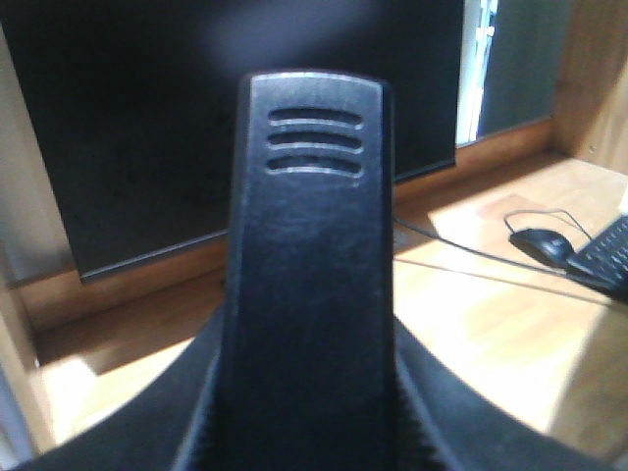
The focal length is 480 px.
keyboard (x, y) - (608, 256)
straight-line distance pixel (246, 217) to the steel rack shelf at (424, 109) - not in view
pixel (519, 344) vs the mouse nearer - pixel (519, 344)
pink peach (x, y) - no pink peach in this image
